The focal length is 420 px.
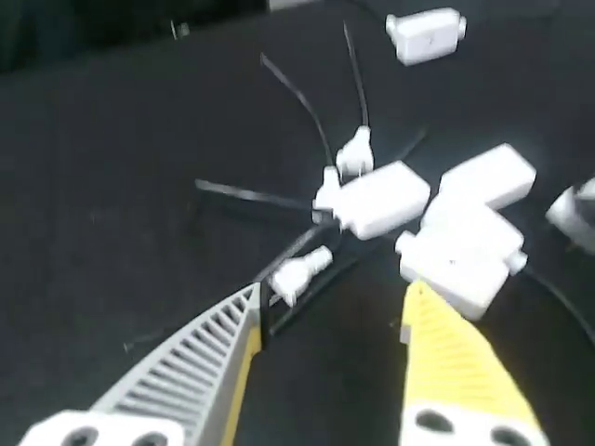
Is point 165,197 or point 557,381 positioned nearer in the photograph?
point 557,381

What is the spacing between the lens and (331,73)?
327 mm

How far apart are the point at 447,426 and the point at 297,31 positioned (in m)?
0.348

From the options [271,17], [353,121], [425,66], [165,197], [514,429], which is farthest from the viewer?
[271,17]

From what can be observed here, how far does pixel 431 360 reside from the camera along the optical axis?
9.0cm

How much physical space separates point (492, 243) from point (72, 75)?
0.335m

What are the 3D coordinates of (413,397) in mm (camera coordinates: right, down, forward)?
(24, 34, 80)

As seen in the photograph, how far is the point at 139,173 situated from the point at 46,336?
114 mm

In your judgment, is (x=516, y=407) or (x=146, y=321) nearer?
(x=516, y=407)

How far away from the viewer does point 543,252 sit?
0.235 metres

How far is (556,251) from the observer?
0.235 meters

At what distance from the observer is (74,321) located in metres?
0.230

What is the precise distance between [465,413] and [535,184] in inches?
9.03

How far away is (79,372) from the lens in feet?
0.708

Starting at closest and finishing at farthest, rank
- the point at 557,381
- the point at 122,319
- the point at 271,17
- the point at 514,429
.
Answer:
the point at 514,429 → the point at 557,381 → the point at 122,319 → the point at 271,17

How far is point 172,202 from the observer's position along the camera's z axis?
270mm

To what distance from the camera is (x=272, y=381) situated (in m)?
0.207

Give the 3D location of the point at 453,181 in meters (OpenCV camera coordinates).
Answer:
(0.094, -0.020, 0.241)

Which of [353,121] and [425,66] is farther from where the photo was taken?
[425,66]

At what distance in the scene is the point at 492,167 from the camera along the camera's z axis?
244 mm

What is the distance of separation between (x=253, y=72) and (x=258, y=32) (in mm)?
52

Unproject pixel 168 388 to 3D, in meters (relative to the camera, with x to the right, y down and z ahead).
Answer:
(-0.023, 0.033, 0.083)

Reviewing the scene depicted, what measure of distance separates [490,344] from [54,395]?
21.8 centimetres
